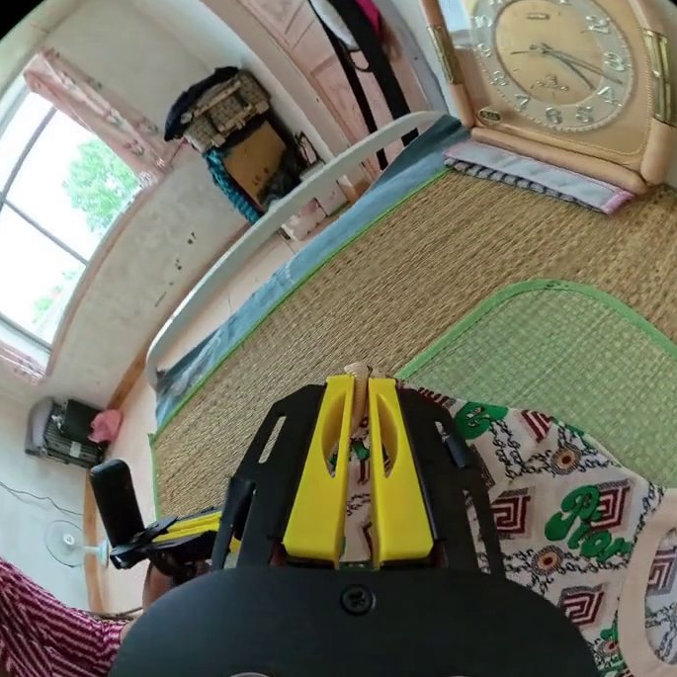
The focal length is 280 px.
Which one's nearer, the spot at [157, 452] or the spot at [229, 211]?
spot at [157, 452]
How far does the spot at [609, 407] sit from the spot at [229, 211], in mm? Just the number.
2785
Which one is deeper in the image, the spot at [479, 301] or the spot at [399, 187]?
spot at [399, 187]
